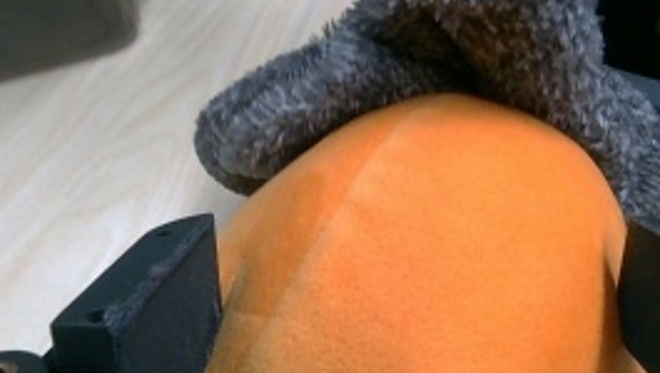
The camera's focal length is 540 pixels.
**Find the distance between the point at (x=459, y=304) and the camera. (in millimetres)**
About 82 millimetres.

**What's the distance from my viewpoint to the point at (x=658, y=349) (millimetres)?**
About 83 millimetres.

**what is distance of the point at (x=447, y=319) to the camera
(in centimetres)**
About 8.1 centimetres.

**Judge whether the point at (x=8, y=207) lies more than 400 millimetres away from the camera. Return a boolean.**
False

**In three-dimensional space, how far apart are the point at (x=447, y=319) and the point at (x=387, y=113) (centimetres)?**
About 5.2 centimetres.

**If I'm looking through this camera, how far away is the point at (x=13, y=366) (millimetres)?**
About 63 millimetres.

